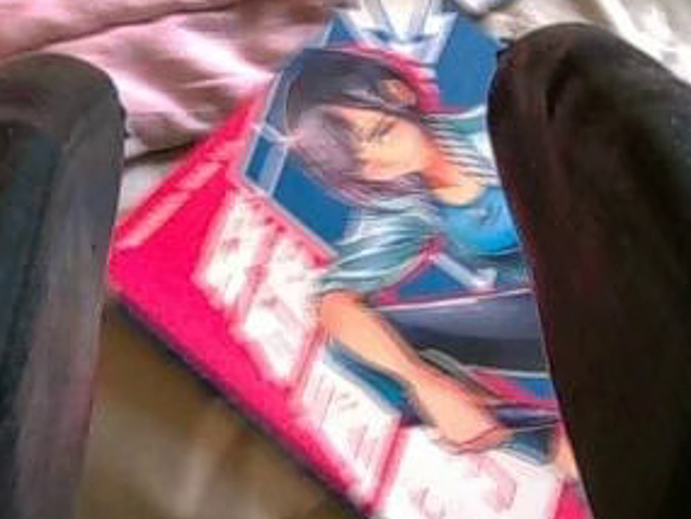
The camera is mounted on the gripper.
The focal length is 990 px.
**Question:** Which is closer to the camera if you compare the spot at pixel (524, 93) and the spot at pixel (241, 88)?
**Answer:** The spot at pixel (524, 93).

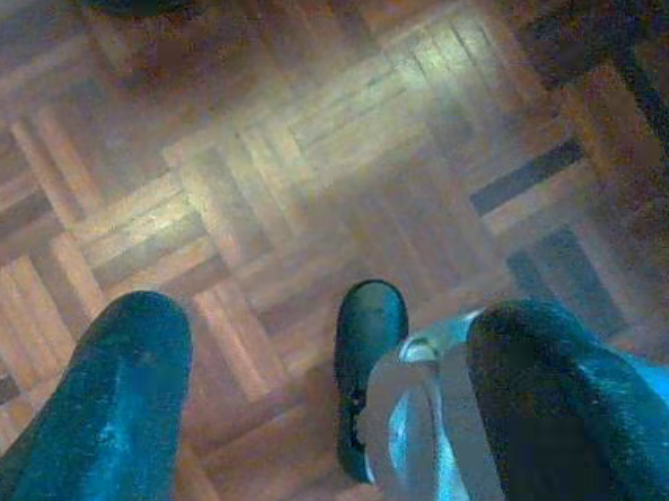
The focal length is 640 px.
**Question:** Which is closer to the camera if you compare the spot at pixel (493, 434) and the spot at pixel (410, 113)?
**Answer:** The spot at pixel (493, 434).

